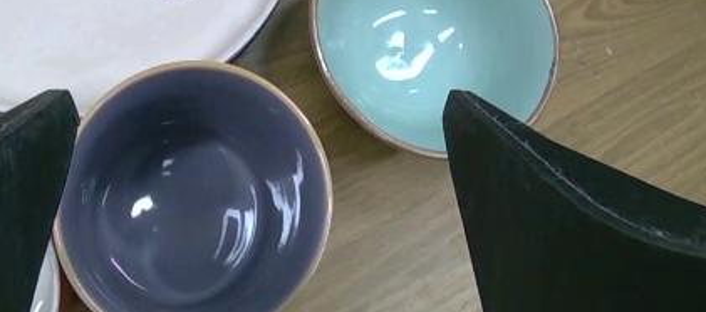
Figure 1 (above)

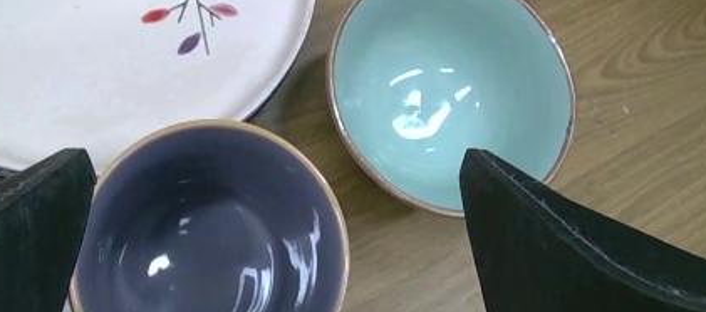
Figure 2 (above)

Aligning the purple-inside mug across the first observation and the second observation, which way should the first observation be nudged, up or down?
down

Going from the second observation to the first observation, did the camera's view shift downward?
yes

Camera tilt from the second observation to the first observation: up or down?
down

